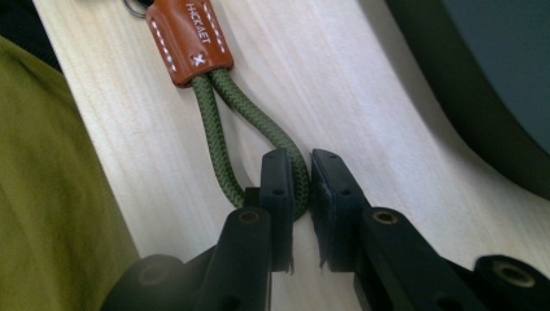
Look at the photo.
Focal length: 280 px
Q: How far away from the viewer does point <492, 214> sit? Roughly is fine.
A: 107mm
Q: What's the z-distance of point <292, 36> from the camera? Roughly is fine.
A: 113mm
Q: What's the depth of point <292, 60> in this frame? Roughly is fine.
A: 113mm
